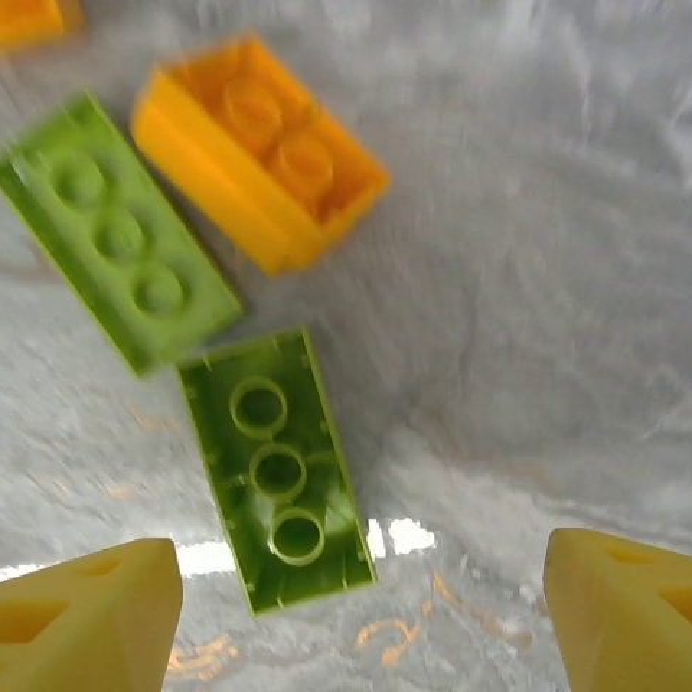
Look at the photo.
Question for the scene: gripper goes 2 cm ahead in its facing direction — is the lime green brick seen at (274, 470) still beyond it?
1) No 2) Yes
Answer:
2)
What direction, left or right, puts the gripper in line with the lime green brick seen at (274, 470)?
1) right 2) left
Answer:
2)
